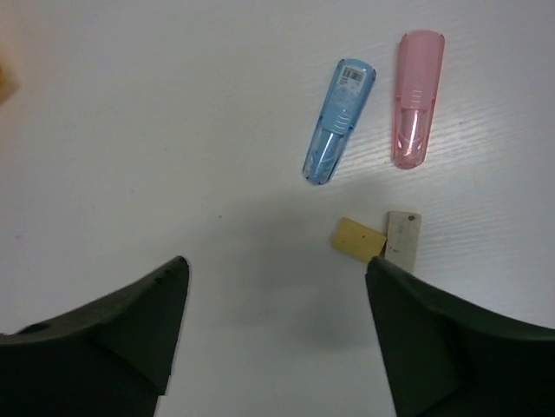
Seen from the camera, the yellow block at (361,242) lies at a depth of 22.5 cm.
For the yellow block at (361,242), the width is 2.1 cm.
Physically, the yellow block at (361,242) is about 3.1 cm in length.
